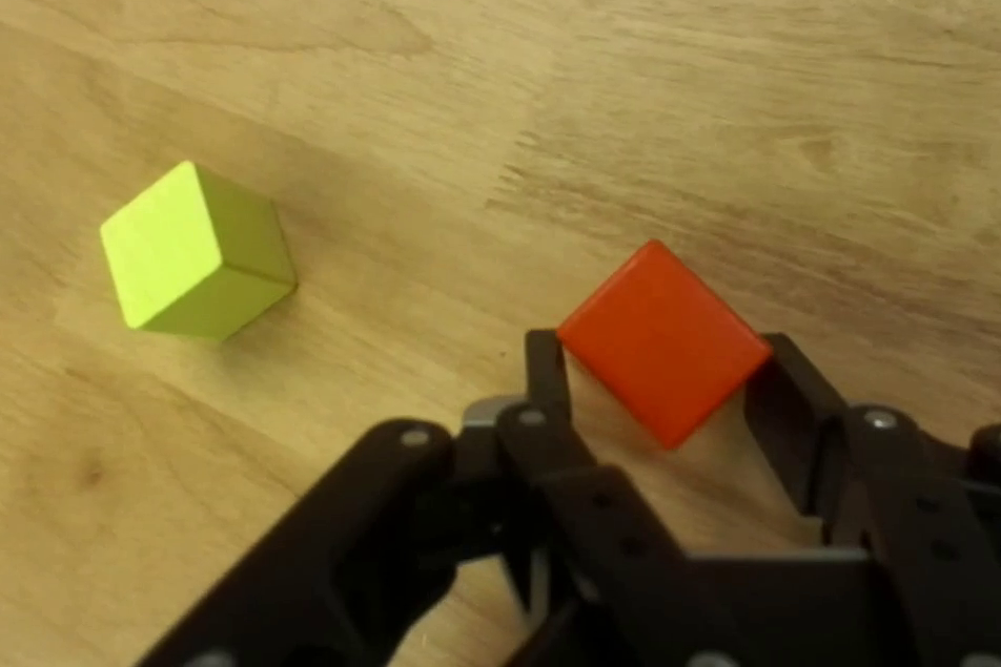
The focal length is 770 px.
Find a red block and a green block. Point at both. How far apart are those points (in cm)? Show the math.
Red block: pixel (655, 334), depth ≈ 15.2 cm
Green block: pixel (192, 240), depth ≈ 17.8 cm
Offset in the image plane ≈ 10.4 cm
Depth offset = 17.8 - 15.2 = 2.6 cm
Distance = √(offset in the image plane² + depth offset²) = √(10.4² + 2.6²) = 10.7 cm
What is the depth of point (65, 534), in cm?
21.4
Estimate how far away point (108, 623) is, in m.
0.207
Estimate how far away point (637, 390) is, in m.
0.152
